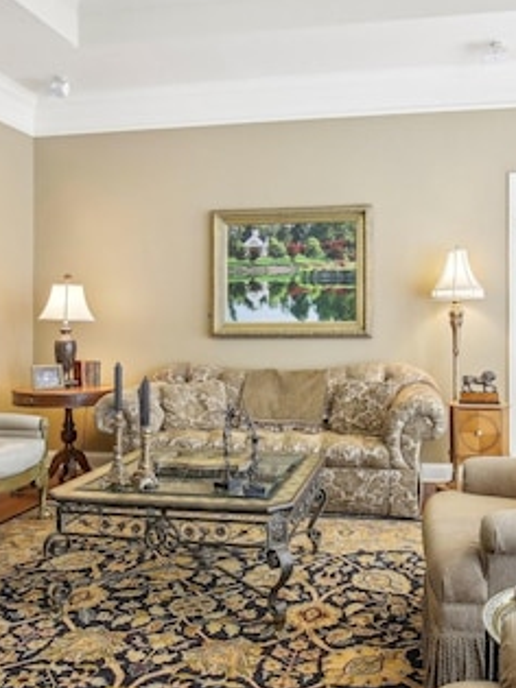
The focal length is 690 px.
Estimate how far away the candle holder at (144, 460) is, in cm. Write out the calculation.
Edge pixels: (144, 428), (144, 492)
Actual span: about 28.0 cm
Apparent span = 492 - 428 = 64 px
Depth = focal length * actual span / apparent span = 690 * 28.0 / 64 = 301.9 cm
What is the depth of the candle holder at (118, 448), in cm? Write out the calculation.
Edge pixels: (122, 409), (117, 489)
Actual span: about 36.0 cm
Apparent span = sqrt((122 - 117)^2 + (489 - 409)^2) = 80 px
Depth = focal length * actual span / apparent span = 690 * 36.0 / 80 = 310.5 cm
